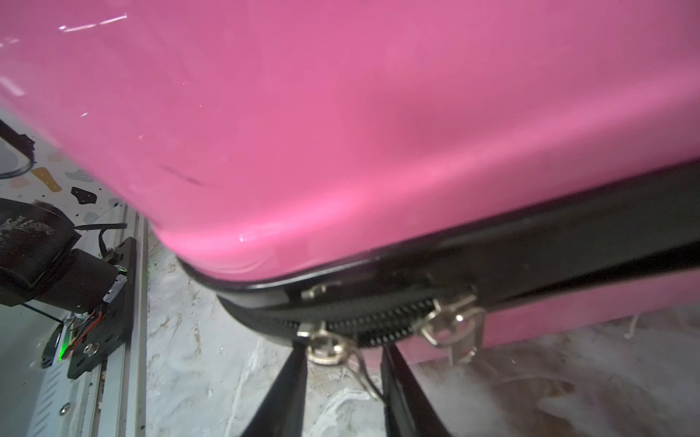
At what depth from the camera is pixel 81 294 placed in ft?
0.985

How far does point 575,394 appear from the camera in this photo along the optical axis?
12.7cm

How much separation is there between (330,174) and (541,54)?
37 mm

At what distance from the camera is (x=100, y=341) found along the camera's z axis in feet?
0.919

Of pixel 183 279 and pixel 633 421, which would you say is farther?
pixel 183 279

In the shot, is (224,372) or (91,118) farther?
(224,372)

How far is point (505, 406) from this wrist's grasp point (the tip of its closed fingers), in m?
0.106

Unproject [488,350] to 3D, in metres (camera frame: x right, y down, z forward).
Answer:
(0.088, 0.076, 0.151)

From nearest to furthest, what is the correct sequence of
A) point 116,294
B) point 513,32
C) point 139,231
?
point 513,32 → point 116,294 → point 139,231

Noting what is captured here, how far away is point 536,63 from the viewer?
0.037 m

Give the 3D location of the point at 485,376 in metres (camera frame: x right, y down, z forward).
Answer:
(0.083, 0.087, 0.144)

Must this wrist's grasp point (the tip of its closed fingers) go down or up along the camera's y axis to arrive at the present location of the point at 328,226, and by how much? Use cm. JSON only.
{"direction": "up", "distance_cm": 4.9}

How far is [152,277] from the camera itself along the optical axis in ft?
1.101

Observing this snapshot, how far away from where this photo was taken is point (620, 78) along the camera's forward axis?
38 mm

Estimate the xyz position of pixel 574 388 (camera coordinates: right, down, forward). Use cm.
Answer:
(12.0, 8.4, 12.8)

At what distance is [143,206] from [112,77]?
0.084 feet

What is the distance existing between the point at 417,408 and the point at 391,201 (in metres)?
0.053

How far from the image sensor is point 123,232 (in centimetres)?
44.0

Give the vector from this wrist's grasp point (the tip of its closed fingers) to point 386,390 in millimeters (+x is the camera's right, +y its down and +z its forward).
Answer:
(14, 7, -8)

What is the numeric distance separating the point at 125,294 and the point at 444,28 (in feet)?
1.406

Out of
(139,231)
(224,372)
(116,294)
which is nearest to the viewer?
(224,372)

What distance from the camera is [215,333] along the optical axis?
23.9 cm

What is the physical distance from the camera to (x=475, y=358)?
151mm

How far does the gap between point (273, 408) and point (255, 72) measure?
7.3cm

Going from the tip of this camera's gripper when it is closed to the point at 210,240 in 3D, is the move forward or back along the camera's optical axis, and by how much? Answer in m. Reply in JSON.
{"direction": "back", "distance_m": 0.040}

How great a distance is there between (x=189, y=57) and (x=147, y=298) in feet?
1.228

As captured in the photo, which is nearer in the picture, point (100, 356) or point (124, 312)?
point (100, 356)
